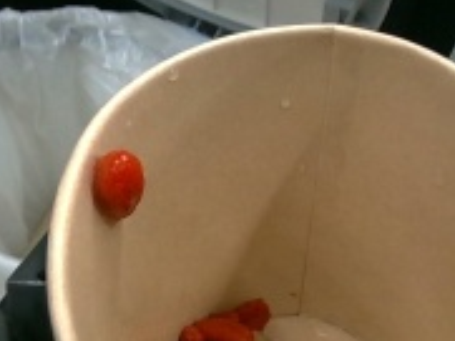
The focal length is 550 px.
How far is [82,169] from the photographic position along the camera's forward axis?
0.260 ft

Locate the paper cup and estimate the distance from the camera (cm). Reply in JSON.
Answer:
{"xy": [420, 237], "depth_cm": 11.4}

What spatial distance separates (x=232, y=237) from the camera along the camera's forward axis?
13.8 centimetres

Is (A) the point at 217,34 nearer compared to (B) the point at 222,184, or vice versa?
(B) the point at 222,184

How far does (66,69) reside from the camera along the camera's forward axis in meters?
0.325

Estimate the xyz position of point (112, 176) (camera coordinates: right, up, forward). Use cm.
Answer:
(-1.7, -0.1, 8.3)

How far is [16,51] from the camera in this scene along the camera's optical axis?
0.988ft

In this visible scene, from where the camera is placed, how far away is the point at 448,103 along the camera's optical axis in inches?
3.66

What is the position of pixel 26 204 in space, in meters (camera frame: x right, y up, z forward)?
(-0.125, -0.021, 0.346)

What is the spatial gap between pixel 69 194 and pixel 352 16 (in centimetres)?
20.3

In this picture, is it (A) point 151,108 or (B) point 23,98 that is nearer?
(A) point 151,108

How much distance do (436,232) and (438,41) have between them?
1.449 metres

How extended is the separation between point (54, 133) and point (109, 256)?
27.2 centimetres

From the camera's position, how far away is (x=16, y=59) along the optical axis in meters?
0.302

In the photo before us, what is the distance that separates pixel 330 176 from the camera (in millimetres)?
130

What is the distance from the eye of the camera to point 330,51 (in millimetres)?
105

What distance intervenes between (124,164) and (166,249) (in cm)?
3.5

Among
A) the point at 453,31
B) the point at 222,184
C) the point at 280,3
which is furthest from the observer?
the point at 453,31
